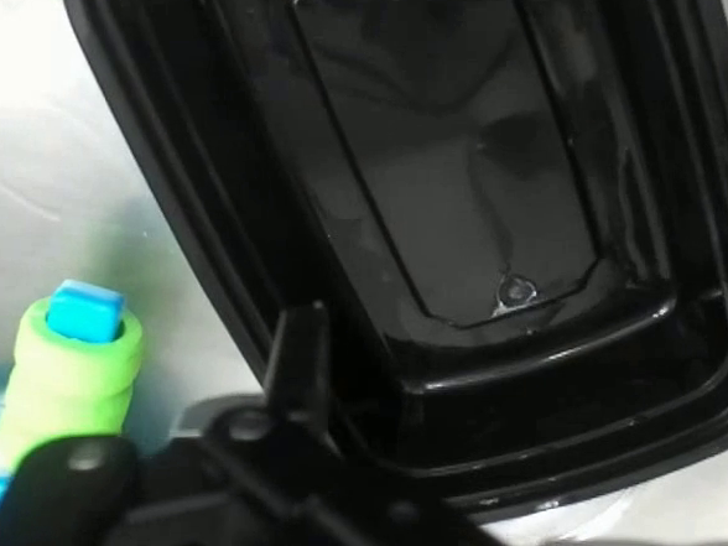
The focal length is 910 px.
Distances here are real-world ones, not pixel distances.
Measure how far the spot at [477, 336] and the spot at [552, 126] are from each other.

Around 80 mm

Which of these is closer to the viewer: the spot at [552, 126] or the spot at [147, 407]?

The spot at [552, 126]

Distance of the spot at [565, 462] from the lens?

Around 309 mm

Can you estimate how far the spot at [691, 232] is from the spot at [147, 407]?

Around 203 mm

Depth reading at the spot at [724, 77]?

Around 237 mm

Please give distance of the spot at [41, 363] from the spot at [724, 77].

Around 217 mm

From where this photo was taken, how far away is the spot at [477, 336]?

Around 321 mm

